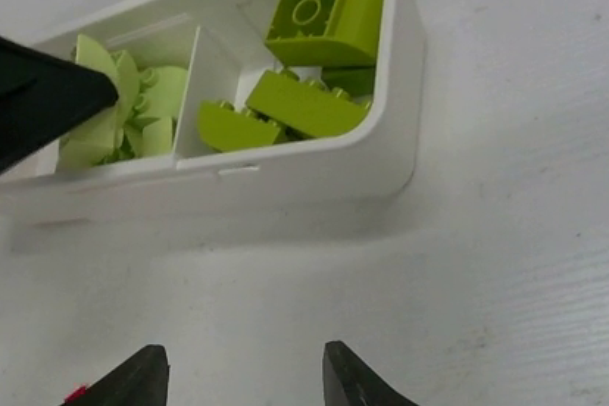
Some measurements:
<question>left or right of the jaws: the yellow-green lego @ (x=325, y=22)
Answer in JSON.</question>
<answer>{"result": "right"}</answer>
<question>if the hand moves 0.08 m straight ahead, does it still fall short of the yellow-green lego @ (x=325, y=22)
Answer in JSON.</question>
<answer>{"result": true}</answer>
